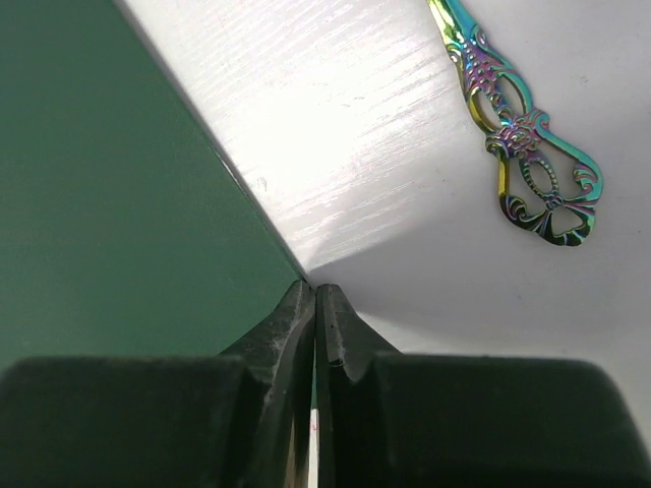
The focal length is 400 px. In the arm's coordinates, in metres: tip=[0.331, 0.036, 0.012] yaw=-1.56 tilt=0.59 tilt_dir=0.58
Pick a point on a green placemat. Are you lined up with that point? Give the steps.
Green placemat: pixel (136, 251)
Going straight down, the gripper lands at: (324, 292)
Offset right in the picture ≈ -0.093 m
Offset up in the picture ≈ 0.002 m
Picture right, in the arm's axes = (cos(yaw), sin(yaw)) = (cos(-1.56), sin(-1.56)) = (0.011, -1.000)
Picture up, in the arm's axes = (-sin(yaw), cos(yaw)) = (1.000, 0.011)
Move = offset right × picture right + offset up × picture up = -0.093 × (0.011, -1.000) + 0.002 × (1.000, 0.011) = (0.001, 0.093) m
New position = tip + move = (0.331, 0.036) + (0.001, 0.093) = (0.332, 0.129) m
Length of the move = √(0.001² + 0.093²) = 0.093 m
Lined up (within 0.02 m)? 0.093 ≥ 0.02, so no
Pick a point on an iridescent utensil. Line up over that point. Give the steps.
Iridescent utensil: pixel (516, 137)
Going straight down, the gripper lands at: (324, 292)
Offset right in the picture ≈ 0.057 m
Offset up in the picture ≈ 0.060 m
Picture right, in the arm's axes = (cos(yaw), sin(yaw)) = (cos(-1.56), sin(-1.56)) = (0.011, -1.000)
Picture up, in the arm's axes = (-sin(yaw), cos(yaw)) = (1.000, 0.011)
Move = offset right × picture right + offset up × picture up = 0.057 × (0.011, -1.000) + 0.060 × (1.000, 0.011) = (0.061, -0.056) m
New position = tip + move = (0.331, 0.036) + (0.061, -0.056) = (0.392, -0.020) m
Length of the move = √(0.061² + (-0.056)²) = 0.083 m
Lined up to begin with (within 0.02 m)? 0.083 ≥ 0.02, so no
